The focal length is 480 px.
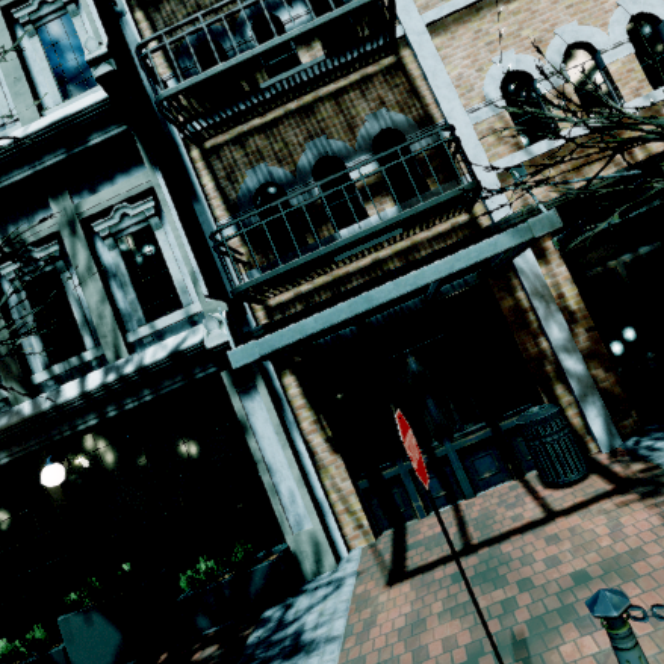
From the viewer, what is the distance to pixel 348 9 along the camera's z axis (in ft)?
18.8

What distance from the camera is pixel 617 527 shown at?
4546 mm

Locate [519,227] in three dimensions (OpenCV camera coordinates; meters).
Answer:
(1.56, -0.87, 3.87)

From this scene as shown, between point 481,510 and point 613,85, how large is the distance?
6.29 metres

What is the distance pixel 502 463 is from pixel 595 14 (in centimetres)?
666

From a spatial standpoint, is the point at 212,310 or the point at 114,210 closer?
the point at 212,310

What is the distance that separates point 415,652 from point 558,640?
122 cm

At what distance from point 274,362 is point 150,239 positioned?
265 centimetres

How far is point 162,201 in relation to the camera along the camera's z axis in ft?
23.2

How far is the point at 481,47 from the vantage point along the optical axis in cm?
682

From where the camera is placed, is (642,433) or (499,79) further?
(499,79)

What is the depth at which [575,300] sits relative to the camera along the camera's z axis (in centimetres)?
657

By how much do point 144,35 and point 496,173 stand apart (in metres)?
5.93

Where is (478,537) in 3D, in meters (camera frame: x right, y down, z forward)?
(1.72, 2.37, 5.64)

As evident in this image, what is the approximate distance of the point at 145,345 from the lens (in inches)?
292

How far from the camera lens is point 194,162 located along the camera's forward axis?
24.5ft

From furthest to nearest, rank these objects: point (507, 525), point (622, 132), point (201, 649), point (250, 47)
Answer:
1. point (250, 47)
2. point (622, 132)
3. point (201, 649)
4. point (507, 525)

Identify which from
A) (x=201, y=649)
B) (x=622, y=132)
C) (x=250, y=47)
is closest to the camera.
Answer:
(x=201, y=649)

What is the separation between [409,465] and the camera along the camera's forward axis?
276 inches

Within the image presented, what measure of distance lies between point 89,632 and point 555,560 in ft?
19.2

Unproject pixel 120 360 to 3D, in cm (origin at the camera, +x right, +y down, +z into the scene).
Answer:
(-299, 39, 716)

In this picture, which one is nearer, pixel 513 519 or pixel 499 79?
pixel 513 519

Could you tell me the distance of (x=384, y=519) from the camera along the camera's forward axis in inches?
280
